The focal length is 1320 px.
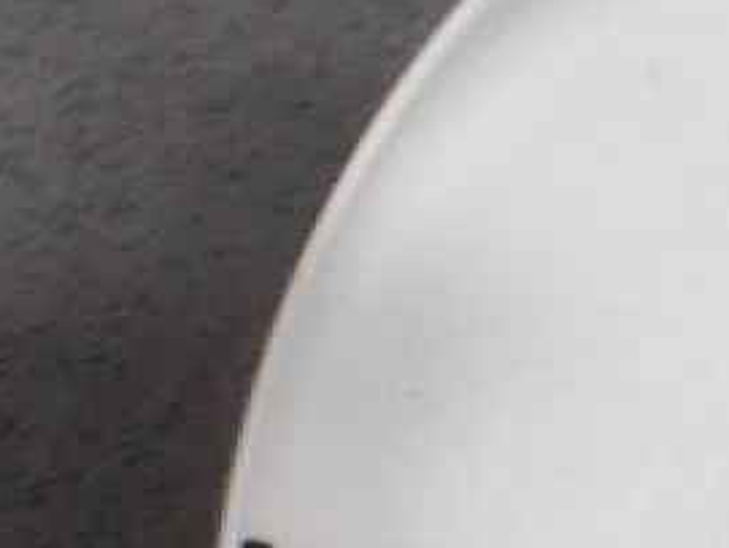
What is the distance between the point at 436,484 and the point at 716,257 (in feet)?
0.15

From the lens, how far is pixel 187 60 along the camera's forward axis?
0.32 metres

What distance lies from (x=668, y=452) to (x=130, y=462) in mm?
141

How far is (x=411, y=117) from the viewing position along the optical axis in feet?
0.50

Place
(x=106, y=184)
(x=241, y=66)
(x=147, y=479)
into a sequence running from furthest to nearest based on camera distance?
(x=241, y=66)
(x=106, y=184)
(x=147, y=479)

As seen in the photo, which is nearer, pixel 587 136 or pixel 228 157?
pixel 587 136

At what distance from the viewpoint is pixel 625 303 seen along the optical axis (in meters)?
0.17

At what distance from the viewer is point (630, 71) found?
0.17 m

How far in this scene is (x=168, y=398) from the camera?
28.4cm

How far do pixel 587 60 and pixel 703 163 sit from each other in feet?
0.07

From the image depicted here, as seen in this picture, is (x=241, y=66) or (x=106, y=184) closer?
(x=106, y=184)

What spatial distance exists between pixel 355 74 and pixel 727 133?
0.17 meters

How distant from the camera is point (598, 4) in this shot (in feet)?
0.54

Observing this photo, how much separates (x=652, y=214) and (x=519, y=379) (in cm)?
2.7

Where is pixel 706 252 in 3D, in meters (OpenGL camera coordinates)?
(0.042, 0.002, -0.170)

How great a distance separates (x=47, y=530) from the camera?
26.6 centimetres

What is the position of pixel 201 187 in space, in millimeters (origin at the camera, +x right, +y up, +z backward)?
(-38, 20, -304)

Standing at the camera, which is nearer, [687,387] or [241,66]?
[687,387]

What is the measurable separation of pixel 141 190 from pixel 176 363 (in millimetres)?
42

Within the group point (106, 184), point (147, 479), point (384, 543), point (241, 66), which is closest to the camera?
point (384, 543)

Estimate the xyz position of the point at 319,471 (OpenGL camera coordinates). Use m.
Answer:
(-0.005, -0.022, -0.147)

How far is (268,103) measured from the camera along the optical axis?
318 mm

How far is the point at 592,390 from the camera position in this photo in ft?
0.53
